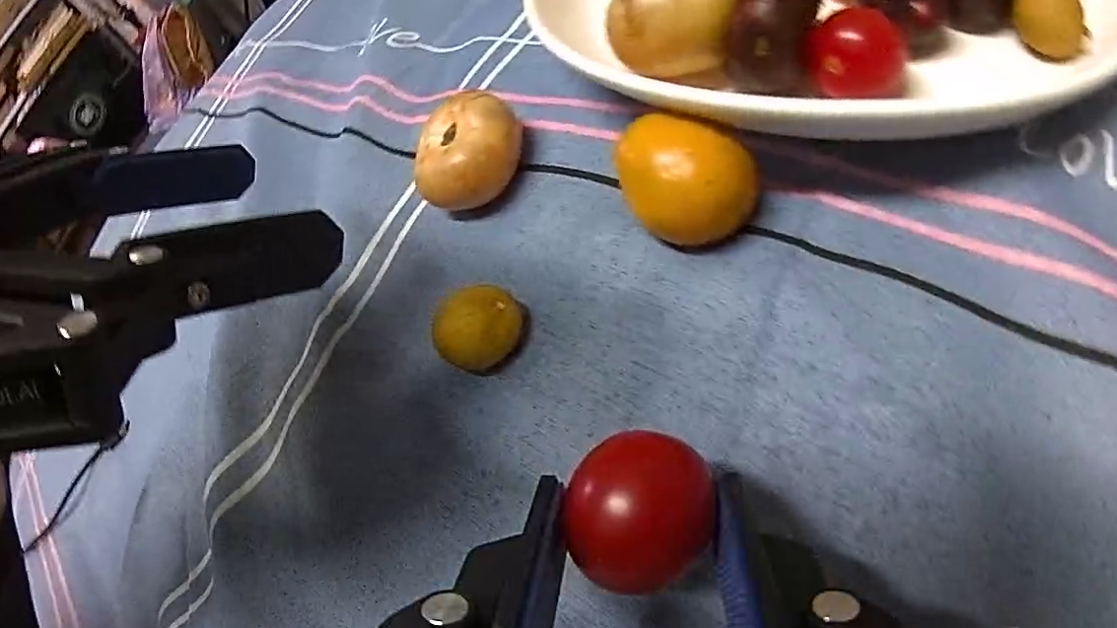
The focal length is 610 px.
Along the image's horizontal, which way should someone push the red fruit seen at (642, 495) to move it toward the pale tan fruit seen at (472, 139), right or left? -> left
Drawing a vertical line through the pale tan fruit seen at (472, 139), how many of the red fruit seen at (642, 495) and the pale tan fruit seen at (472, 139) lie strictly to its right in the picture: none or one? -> one
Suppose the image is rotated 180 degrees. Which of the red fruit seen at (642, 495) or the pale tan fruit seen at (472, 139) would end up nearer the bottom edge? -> the pale tan fruit
